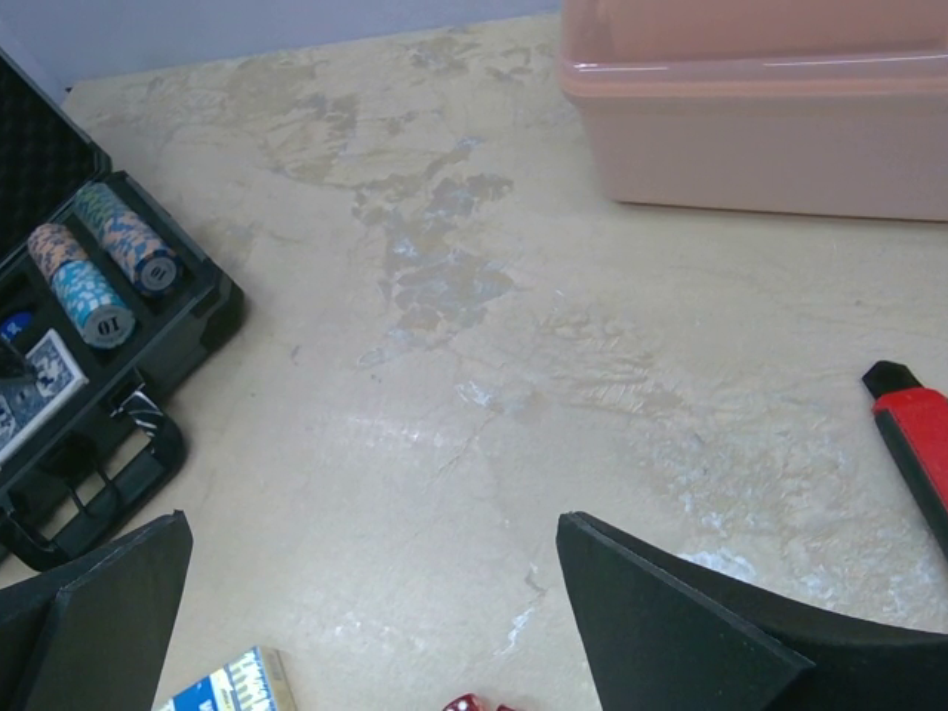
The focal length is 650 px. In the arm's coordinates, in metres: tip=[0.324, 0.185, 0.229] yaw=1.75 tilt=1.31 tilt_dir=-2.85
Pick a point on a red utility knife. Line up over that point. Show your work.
Red utility knife: at (936, 440)
Where the gripper would land: (544, 648)
Gap right in the picture ≈ 0.185 m
Gap up in the picture ≈ 0.069 m
Picture right, in the arm's axes = (cos(yaw), sin(yaw)) = (cos(1.75), sin(1.75)) = (-0.178, 0.984)
Picture up, in the arm's axes = (-sin(yaw), cos(yaw)) = (-0.984, -0.178)
Move = gap right · picture right + gap up · picture up = 0.185 · (-0.178, 0.984) + 0.069 · (-0.984, -0.178) = (-0.101, 0.170) m
Target = tip + move = (0.324, 0.185) + (-0.101, 0.170) = (0.223, 0.355) m
Length of the move = √((-0.101)² + 0.170²) = 0.198 m
Lined up before the move (within 0.02 m)? 0.198 ≥ 0.02, so no
